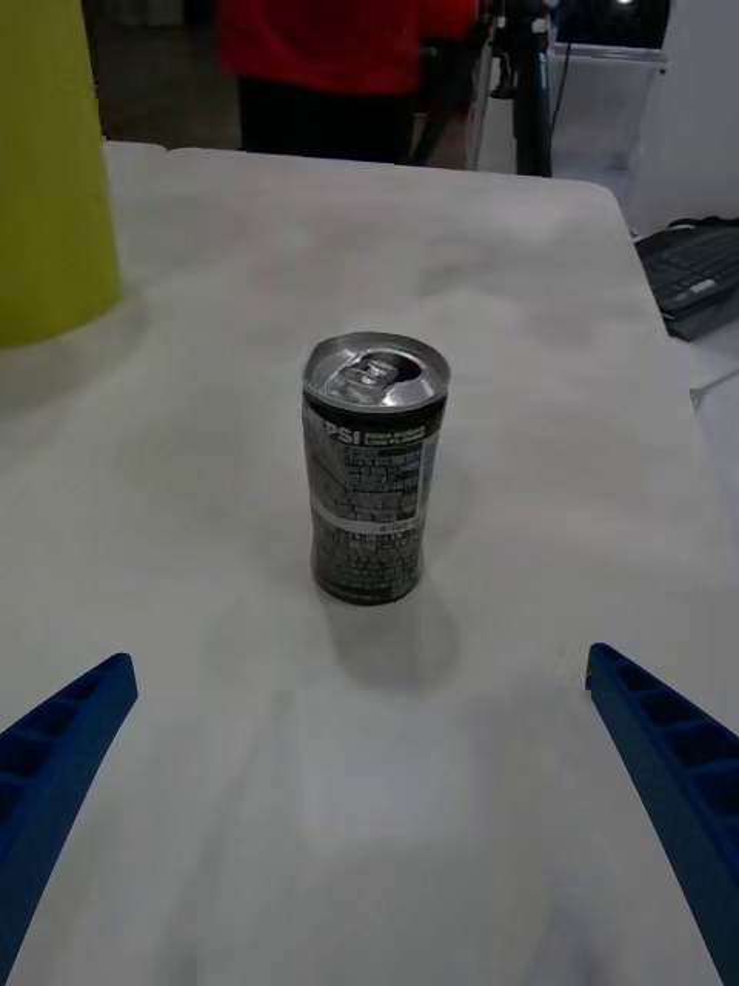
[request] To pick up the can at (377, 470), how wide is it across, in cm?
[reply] 4.8
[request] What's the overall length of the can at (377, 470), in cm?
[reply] 11.2
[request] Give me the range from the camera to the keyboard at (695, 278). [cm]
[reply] 93.4
